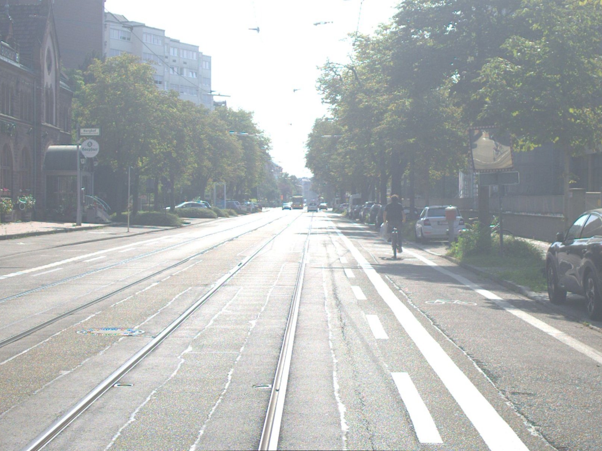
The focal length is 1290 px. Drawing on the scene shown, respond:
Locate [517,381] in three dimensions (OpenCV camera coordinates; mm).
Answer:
(1886, 1350, 11230)

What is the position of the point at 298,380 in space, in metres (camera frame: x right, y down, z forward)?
(-0.02, 1.32, 10.97)

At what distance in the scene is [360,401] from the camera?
9.89 meters

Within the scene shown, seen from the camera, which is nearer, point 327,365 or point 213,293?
point 327,365

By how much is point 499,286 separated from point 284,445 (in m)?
16.2

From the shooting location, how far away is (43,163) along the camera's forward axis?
6966 cm

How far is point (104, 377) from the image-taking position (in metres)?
11.0

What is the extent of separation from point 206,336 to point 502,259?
18173mm

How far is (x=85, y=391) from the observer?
10212 mm

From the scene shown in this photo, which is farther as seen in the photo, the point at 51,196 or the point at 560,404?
the point at 51,196

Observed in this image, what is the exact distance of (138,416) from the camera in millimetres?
8906

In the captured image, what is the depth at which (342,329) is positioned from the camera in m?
15.5

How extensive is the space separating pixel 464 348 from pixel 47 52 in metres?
59.3

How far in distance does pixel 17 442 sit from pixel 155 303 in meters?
11.0

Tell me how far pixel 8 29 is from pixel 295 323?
48.8 metres

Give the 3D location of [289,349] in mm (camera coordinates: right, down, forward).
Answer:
(-117, 1263, 13220)

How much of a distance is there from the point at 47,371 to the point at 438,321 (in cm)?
656

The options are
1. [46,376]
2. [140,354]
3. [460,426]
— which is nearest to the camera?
[460,426]

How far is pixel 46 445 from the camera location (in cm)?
794

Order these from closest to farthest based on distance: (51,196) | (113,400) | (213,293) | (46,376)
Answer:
(113,400) < (46,376) < (213,293) < (51,196)

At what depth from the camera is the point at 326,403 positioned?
381 inches

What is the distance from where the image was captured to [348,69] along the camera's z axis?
237 feet

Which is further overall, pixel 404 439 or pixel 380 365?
pixel 380 365
